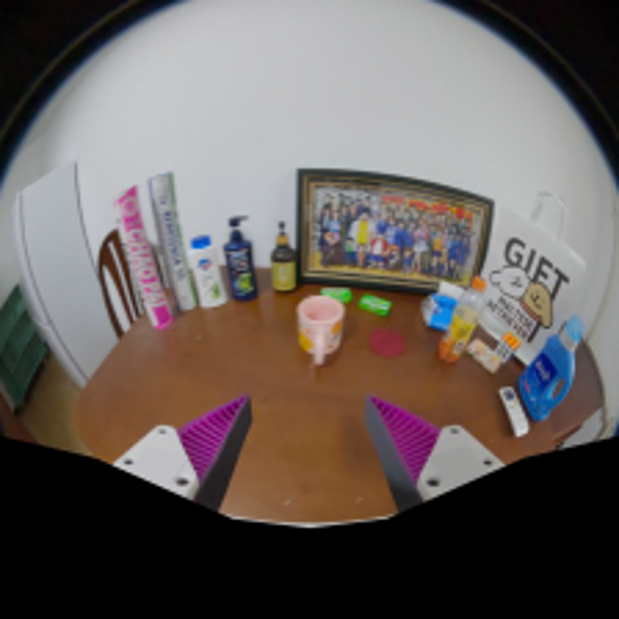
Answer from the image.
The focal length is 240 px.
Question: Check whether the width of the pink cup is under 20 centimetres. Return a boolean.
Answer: true

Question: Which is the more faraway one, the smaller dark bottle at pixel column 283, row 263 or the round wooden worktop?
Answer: The farther one is the smaller dark bottle.

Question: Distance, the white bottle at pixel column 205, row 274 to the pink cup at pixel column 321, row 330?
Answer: Roughly 35.4 centimetres in a straight line.

